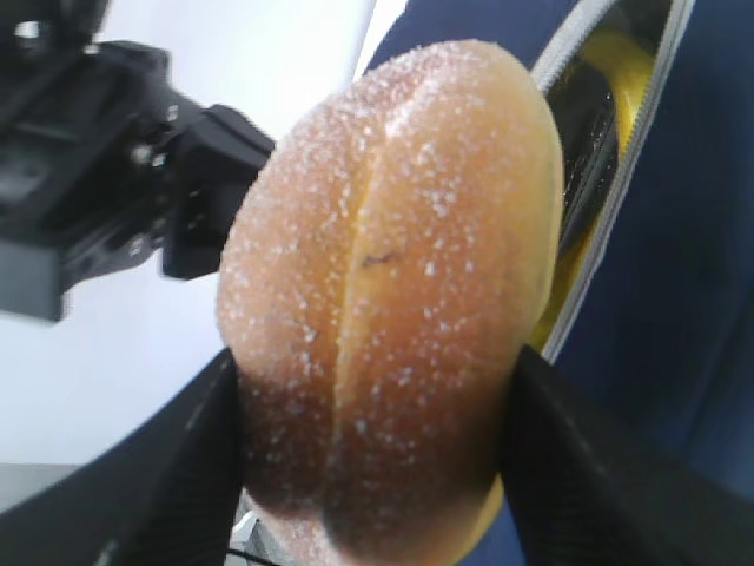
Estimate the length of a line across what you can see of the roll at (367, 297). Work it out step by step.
Real span ≈ 5.7 cm
Endpoints: (222, 263), (528, 335)
Apparent span = √((528 - 222)² + (335 - 263)²) = 314 px
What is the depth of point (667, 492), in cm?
6.9
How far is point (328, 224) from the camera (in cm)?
9.7
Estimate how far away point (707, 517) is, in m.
0.064
